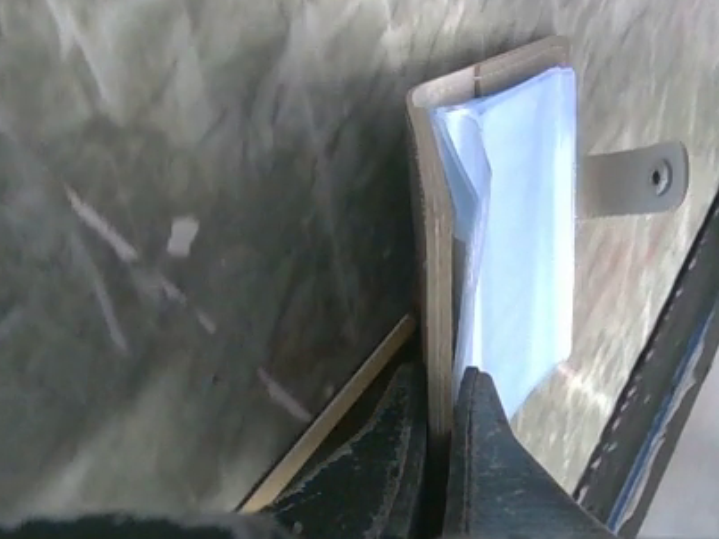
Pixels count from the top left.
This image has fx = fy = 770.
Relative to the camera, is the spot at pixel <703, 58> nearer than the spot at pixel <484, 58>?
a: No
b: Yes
a: No
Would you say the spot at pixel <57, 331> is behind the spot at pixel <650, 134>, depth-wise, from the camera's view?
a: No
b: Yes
a: No
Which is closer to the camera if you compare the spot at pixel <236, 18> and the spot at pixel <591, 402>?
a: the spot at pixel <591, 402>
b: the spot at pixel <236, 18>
b: the spot at pixel <236, 18>
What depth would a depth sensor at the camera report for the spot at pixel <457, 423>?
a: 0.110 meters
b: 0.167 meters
a: 0.110 meters
